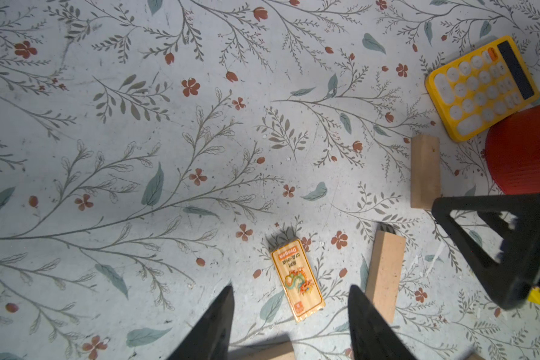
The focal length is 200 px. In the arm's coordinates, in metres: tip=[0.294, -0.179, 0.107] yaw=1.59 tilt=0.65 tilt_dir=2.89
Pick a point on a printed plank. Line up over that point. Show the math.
Printed plank: at (296, 280)
Going straight down, the gripper lands at: (266, 258)
Error right in the picture: about 0.025 m
Error up in the picture: about -0.015 m
Picture right, in the arm's axes = (cos(yaw), sin(yaw)) = (cos(1.59), sin(1.59)) = (-0.019, 1.000)
Picture up, in the arm's axes = (-sin(yaw), cos(yaw)) = (-1.000, -0.019)
Move = error right * picture right + error up * picture up = 0.025 * (-0.019, 1.000) + (-0.015) * (-1.000, -0.019) = (0.015, 0.025) m
New position = tip + move = (0.294, -0.179) + (0.015, 0.025) = (0.309, -0.154) m
Distance to move = sqrt(0.015^2 + 0.025^2) = 0.029 m
Lined up before moving (within 0.02 m)? 0.029 >= 0.02, so no
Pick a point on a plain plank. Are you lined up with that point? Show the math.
Plain plank: at (384, 275)
Going straight down, the gripper lands at: (266, 258)
Error right in the picture: about 0.110 m
Error up in the picture: about -0.016 m
Picture right, in the arm's axes = (cos(yaw), sin(yaw)) = (cos(1.59), sin(1.59)) = (-0.019, 1.000)
Picture up, in the arm's axes = (-sin(yaw), cos(yaw)) = (-1.000, -0.019)
Move = error right * picture right + error up * picture up = 0.110 * (-0.019, 1.000) + (-0.016) * (-1.000, -0.019) = (0.014, 0.110) m
New position = tip + move = (0.294, -0.179) + (0.014, 0.110) = (0.308, -0.069) m
Distance to move = sqrt(0.014^2 + 0.110^2) = 0.111 m
Lined up (within 0.02 m)? 0.111 >= 0.02, so no
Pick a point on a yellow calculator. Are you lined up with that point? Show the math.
Yellow calculator: at (481, 88)
Going straight down, the gripper lands at: (266, 258)
Error right in the picture: about 0.253 m
Error up in the picture: about 0.178 m
Picture right, in the arm's axes = (cos(yaw), sin(yaw)) = (cos(1.59), sin(1.59)) = (-0.019, 1.000)
Picture up, in the arm's axes = (-sin(yaw), cos(yaw)) = (-1.000, -0.019)
Move = error right * picture right + error up * picture up = 0.253 * (-0.019, 1.000) + 0.178 * (-1.000, -0.019) = (-0.183, 0.250) m
New position = tip + move = (0.294, -0.179) + (-0.183, 0.250) = (0.111, 0.071) m
Distance to move = sqrt((-0.183)^2 + 0.250^2) = 0.310 m
Lined up (within 0.02 m)? 0.310 >= 0.02, so no
